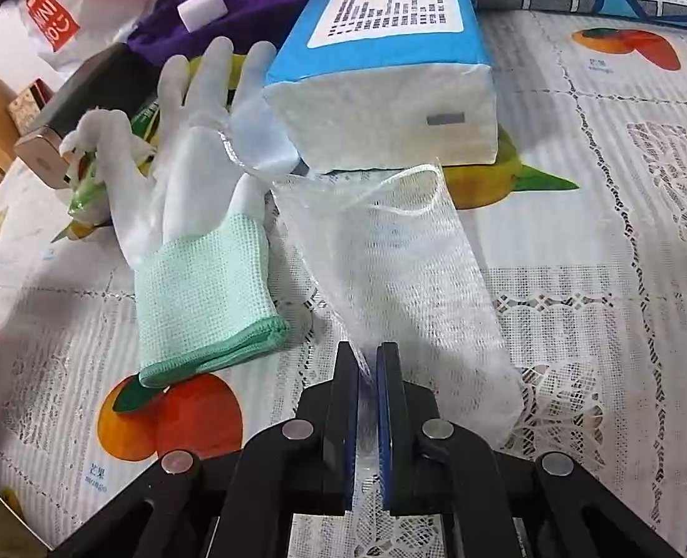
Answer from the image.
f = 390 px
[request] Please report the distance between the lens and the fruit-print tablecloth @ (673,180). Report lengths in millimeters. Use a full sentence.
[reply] The fruit-print tablecloth @ (673,180) lies at roughly 124 mm from the camera.
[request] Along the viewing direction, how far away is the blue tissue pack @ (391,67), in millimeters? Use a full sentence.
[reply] Looking through the camera, the blue tissue pack @ (391,67) is about 121 mm away.
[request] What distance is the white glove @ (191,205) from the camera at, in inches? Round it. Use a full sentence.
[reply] Looking through the camera, the white glove @ (191,205) is about 6 in away.
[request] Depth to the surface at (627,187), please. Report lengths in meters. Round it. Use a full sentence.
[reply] The depth of the surface at (627,187) is 0.13 m.
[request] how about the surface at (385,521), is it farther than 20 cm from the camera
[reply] No.
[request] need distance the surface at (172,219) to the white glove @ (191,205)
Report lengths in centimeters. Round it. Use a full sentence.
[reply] The distance of the surface at (172,219) from the white glove @ (191,205) is about 1 cm.
